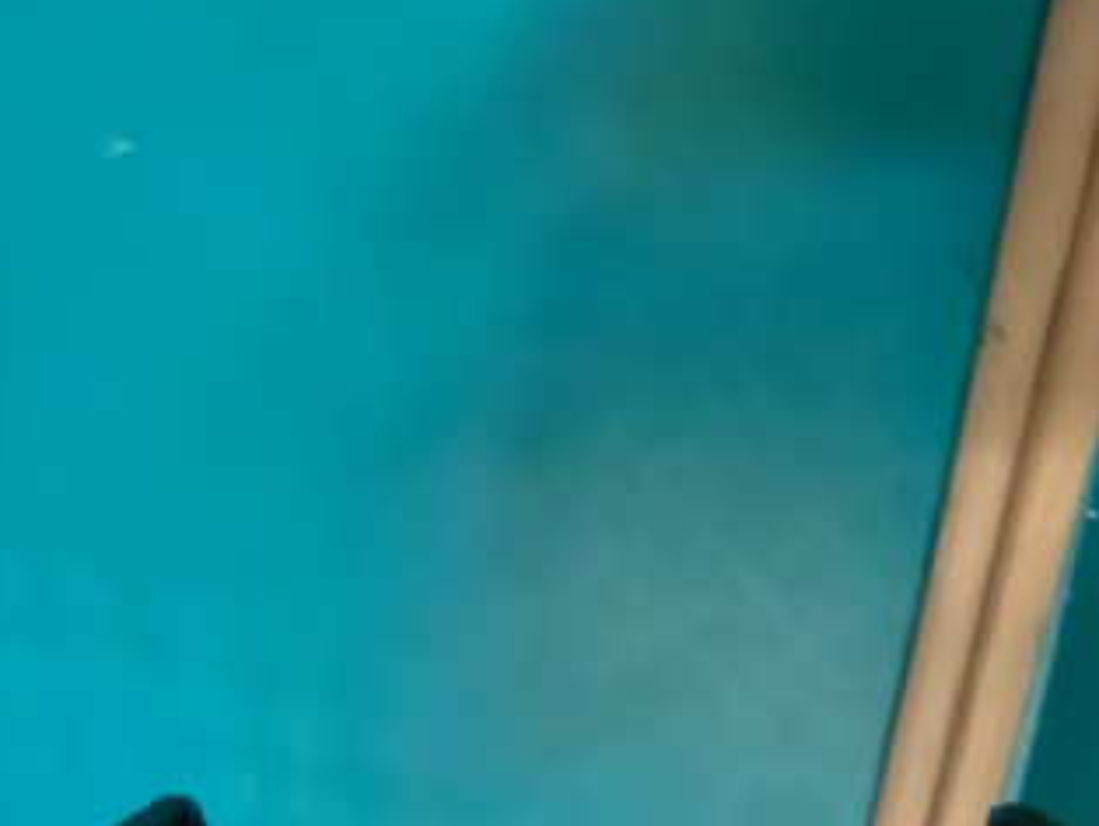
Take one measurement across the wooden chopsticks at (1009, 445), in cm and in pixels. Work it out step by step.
Actual size ≈ 1.5 cm
Edge pixels: (961, 435), (1095, 463)
Apparent size = √((1095 - 961)² + (463 - 435)²) = 137 px
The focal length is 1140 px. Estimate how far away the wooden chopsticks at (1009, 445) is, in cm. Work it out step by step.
Distance = focal length · actual size / apparent size = 1140 · 1.5 / 137 = 12.5 cm
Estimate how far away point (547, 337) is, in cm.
14.2
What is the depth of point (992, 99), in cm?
11.9
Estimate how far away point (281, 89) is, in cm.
13.8
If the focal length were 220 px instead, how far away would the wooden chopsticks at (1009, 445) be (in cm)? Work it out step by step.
Distance = focal length · actual size / apparent size = 220 · 1.5 / 137 = 2.4 cm
